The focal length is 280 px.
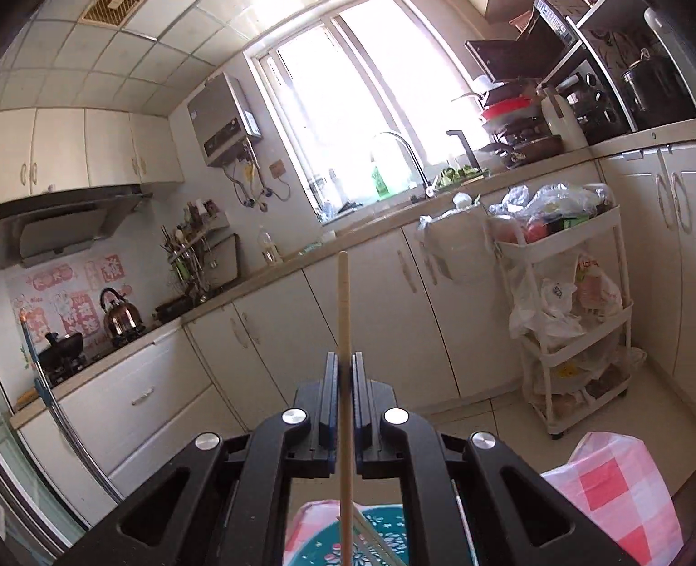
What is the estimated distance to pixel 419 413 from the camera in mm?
1000

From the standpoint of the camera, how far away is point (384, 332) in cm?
94.4

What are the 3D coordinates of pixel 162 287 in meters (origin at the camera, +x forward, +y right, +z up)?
(1.660, -1.309, -0.021)

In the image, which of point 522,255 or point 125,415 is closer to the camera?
point 522,255

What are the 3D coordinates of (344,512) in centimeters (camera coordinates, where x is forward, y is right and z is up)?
(9.0, -0.1, -9.8)

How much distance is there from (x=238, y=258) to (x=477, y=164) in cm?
138.7

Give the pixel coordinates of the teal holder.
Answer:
[325,548]

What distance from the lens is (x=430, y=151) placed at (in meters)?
1.296

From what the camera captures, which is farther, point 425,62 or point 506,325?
point 425,62

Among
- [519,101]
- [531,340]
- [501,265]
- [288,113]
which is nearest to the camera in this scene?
[531,340]

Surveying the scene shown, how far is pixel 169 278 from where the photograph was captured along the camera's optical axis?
1.661 metres

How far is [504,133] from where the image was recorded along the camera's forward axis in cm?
88.2

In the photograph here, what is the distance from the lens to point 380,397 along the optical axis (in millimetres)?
93

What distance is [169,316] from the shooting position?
4.486ft

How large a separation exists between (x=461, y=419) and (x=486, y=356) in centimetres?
26.8

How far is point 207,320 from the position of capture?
1161mm

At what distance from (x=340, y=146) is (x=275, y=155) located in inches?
14.45

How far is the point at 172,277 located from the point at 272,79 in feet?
4.884
